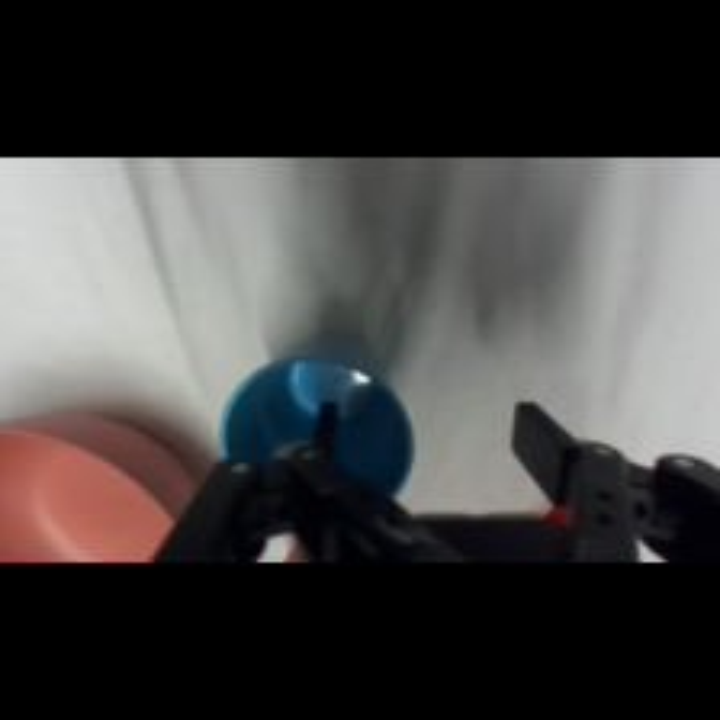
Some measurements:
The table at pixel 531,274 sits 20.6 centimeters from the camera.
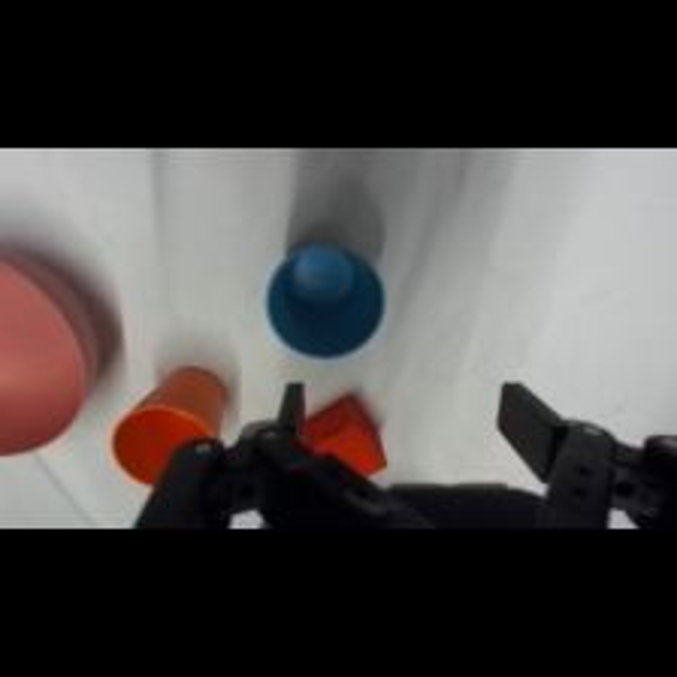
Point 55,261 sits 29.7 centimeters from the camera.
